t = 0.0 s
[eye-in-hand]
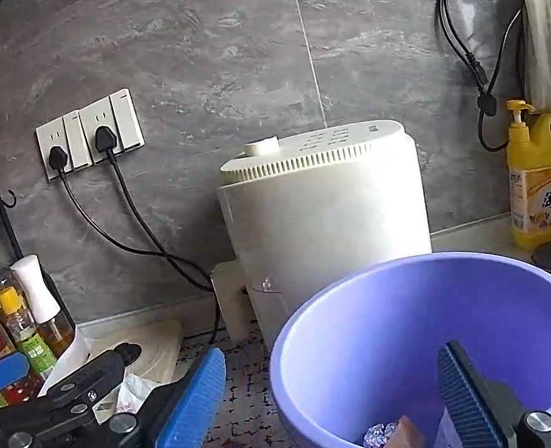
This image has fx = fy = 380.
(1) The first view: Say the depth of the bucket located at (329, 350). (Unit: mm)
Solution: 272 mm
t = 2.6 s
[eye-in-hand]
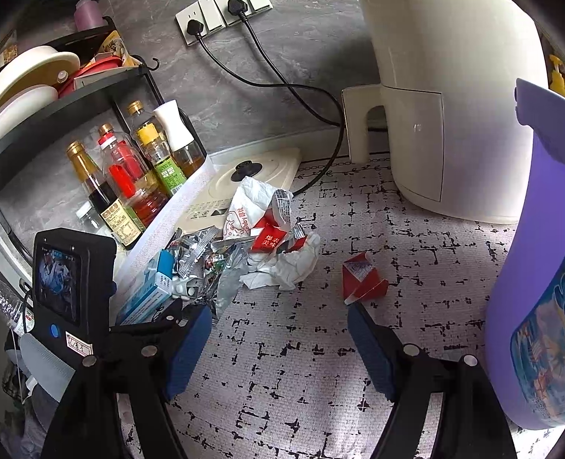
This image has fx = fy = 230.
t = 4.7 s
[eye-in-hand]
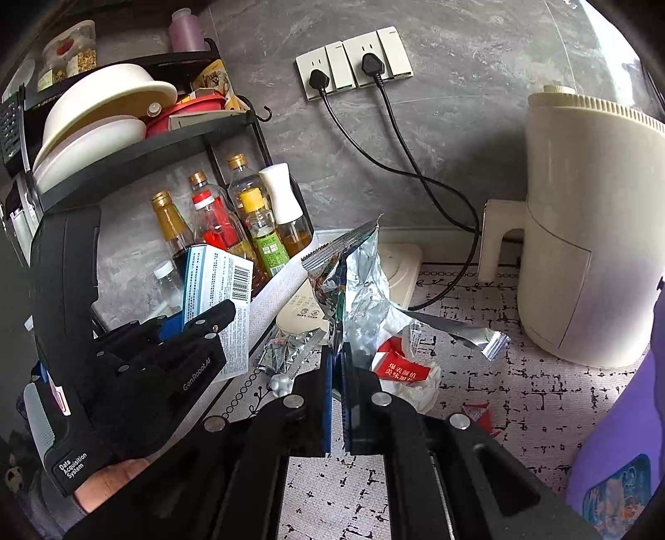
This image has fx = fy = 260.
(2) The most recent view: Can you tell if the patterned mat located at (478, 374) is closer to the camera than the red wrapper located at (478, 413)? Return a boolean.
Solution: false
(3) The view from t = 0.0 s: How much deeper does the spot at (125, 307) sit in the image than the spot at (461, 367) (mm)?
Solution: 517 mm
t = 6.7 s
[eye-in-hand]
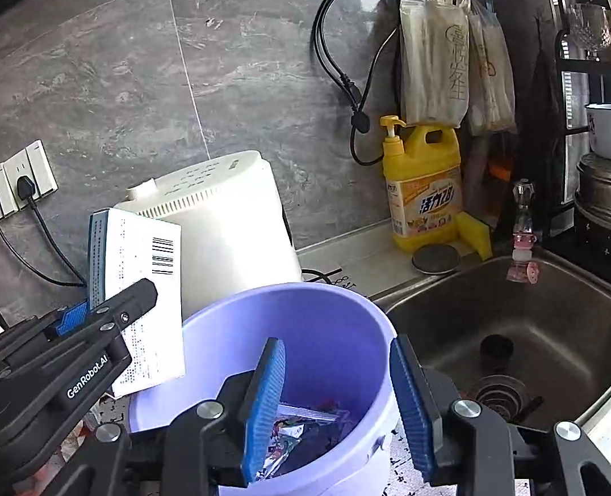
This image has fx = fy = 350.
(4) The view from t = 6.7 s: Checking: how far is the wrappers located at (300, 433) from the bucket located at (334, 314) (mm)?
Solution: 101 mm
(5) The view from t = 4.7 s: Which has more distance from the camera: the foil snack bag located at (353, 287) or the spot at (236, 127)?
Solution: the spot at (236, 127)
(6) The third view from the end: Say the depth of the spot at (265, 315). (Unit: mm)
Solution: 191 mm
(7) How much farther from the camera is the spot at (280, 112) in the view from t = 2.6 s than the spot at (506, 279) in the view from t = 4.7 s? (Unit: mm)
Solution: 67 mm
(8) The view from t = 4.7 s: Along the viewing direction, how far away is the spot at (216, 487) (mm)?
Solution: 46 mm
